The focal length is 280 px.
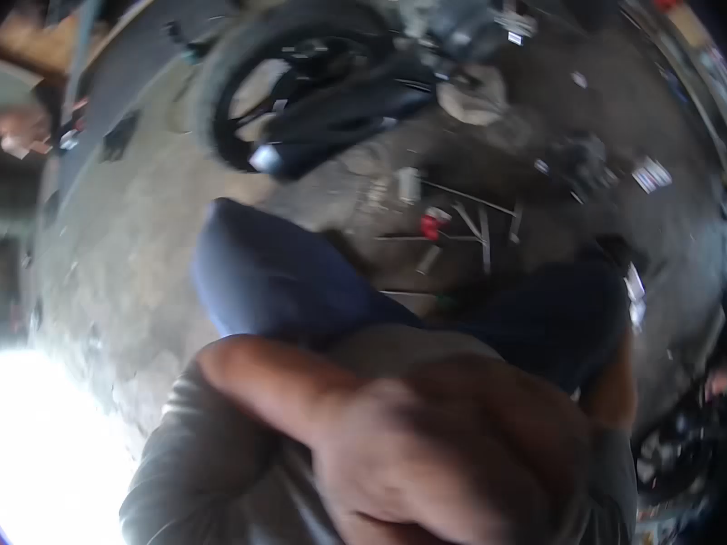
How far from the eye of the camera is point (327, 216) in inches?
29.57

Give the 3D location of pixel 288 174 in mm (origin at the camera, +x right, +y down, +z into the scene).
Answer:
(-120, -160, 422)

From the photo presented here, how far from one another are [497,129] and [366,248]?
1.771 feet

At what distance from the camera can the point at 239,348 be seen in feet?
0.717

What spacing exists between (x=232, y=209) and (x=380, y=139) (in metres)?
0.504

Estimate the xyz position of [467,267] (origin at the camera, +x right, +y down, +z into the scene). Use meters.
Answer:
(0.269, -0.013, 0.694)

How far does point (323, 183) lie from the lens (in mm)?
753

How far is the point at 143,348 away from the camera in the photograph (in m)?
0.833

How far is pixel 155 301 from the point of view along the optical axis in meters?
0.823

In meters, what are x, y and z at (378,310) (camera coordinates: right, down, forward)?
(0.024, 0.059, 0.438)

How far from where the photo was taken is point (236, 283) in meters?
0.343

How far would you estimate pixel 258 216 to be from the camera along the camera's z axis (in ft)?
1.234

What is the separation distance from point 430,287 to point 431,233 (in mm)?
139

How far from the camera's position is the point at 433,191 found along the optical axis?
72.5cm

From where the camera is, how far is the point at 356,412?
177 millimetres
